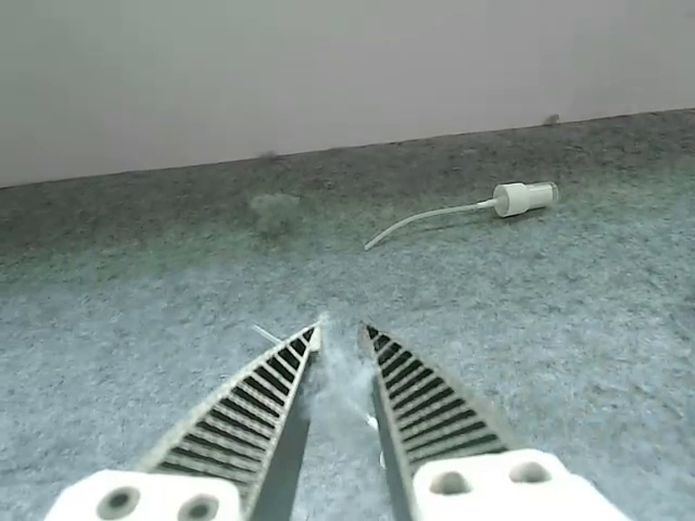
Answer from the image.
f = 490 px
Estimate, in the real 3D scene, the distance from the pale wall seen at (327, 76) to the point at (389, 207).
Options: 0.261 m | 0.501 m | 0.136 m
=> 0.136 m
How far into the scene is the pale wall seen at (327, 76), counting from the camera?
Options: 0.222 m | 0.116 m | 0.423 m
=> 0.423 m
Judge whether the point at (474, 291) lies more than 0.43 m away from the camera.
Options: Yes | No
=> No
